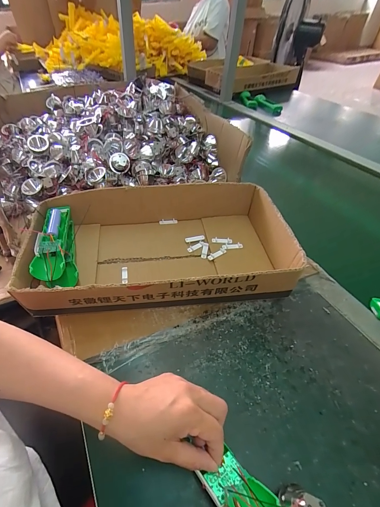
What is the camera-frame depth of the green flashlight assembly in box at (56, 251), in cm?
44.8
